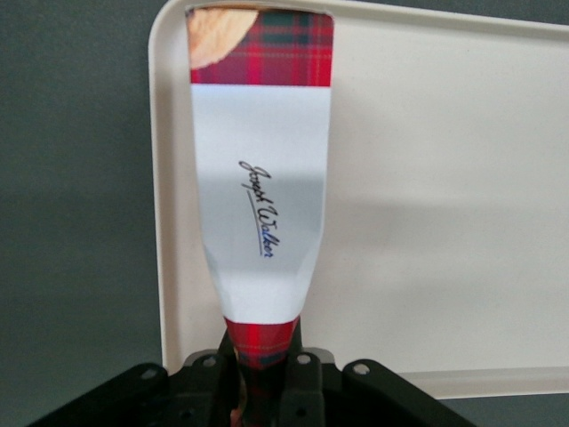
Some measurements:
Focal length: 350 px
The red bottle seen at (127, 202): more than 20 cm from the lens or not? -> I can't spot any red bottle.
